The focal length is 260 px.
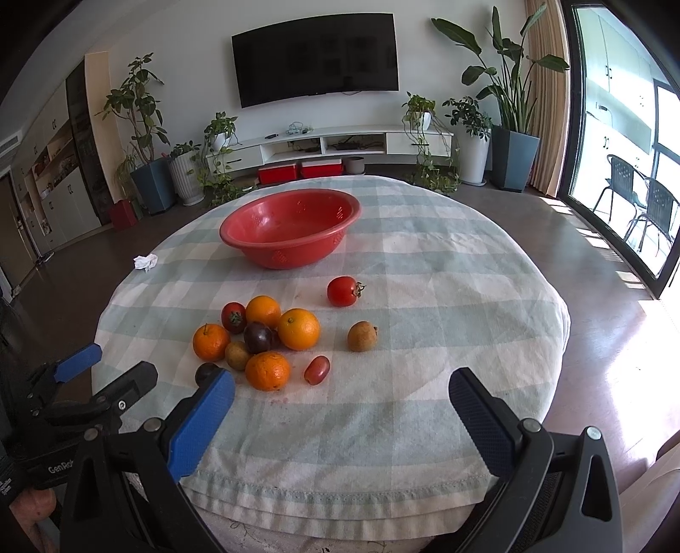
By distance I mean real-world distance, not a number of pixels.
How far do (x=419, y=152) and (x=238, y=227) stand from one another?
1.84 metres

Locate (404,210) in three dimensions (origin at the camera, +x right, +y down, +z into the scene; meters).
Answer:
(0.115, -0.153, 0.444)

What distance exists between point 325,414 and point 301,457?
4.1cm

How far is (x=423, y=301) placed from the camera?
273mm

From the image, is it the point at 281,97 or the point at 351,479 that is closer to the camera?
the point at 351,479

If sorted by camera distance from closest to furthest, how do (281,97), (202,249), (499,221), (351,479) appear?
1. (351,479)
2. (202,249)
3. (499,221)
4. (281,97)

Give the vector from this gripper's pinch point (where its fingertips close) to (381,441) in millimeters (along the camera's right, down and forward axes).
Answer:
(28, 70, 38)

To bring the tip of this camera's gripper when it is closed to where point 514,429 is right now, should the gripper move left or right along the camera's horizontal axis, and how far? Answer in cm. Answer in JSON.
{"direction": "right", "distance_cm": 5.3}

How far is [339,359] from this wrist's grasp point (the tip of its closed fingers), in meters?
0.10

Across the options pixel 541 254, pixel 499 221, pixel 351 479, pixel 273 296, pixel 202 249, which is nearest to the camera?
pixel 351 479

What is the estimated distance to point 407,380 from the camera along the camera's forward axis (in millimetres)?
206

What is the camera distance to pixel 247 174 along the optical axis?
6.932 ft

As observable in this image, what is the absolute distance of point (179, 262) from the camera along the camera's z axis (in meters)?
0.38

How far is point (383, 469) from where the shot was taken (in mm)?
150

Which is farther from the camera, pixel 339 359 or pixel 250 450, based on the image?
pixel 339 359

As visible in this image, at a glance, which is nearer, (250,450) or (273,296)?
(250,450)

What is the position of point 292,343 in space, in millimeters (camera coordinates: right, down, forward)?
(-43, 43, 223)

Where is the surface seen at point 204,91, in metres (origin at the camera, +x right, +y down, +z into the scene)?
(-1.242, -1.849, 1.566)

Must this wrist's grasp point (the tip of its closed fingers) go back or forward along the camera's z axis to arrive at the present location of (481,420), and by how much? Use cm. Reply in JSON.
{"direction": "back", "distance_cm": 5.4}

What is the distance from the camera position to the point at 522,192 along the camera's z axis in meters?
1.79

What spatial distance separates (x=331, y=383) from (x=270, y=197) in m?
0.33

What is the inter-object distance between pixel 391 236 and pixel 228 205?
40.0 centimetres

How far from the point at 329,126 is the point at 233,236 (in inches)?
83.78

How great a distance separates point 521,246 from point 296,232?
1.37m

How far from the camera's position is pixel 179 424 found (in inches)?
2.53

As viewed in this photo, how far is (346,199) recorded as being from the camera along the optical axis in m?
0.36

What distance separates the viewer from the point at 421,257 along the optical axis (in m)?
0.33
